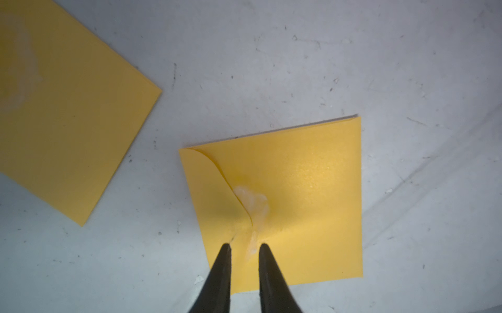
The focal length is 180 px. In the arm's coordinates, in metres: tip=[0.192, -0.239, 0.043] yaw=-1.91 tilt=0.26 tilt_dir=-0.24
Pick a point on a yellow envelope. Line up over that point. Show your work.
Yellow envelope: at (293, 190)
Spot straight below the gripper: (248, 224)
Offset right in the image ≈ 0.029 m
Offset up in the image ≈ 0.024 m
Image right, in the arm's axes = (cos(yaw), sin(yaw)) = (cos(-1.91), sin(-1.91)) = (-0.333, -0.943)
Image up, in the arm's axes = (-sin(yaw), cos(yaw)) = (0.943, -0.333)
Move = offset right × image right + offset up × image up = 0.029 × (-0.333, -0.943) + 0.024 × (0.943, -0.333) = (0.013, -0.035) m
Target = tip + move = (0.192, -0.239) + (0.013, -0.035) = (0.205, -0.274) m
Distance to move = √(0.013² + (-0.035)²) = 0.037 m
Lined up already (within 0.02 m)? 0.037 ≥ 0.02, so no
